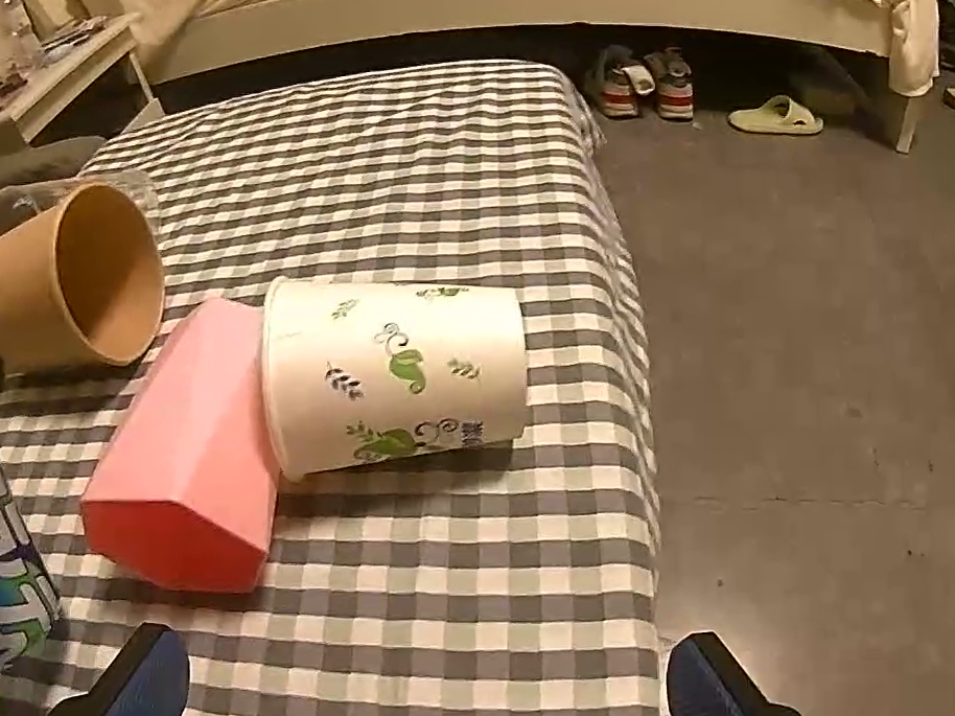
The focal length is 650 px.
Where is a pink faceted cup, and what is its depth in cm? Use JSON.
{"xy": [188, 456], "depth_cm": 18.1}
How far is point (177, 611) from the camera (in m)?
0.216
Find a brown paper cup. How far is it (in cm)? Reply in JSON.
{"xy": [53, 290], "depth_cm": 23.3}
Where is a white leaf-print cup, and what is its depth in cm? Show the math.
Position in the image: (398, 379)
Endpoints: (262, 380), (528, 380)
Size in the image = 528 - 262 = 266 px
True size: about 8.1 cm
Distance = focal length * true size / size in the image = 650 * 8.1 / 266 = 19.8 cm
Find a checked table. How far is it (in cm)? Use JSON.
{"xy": [408, 174], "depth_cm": 34.5}
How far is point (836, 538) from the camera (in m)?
0.693
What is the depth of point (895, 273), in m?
0.919
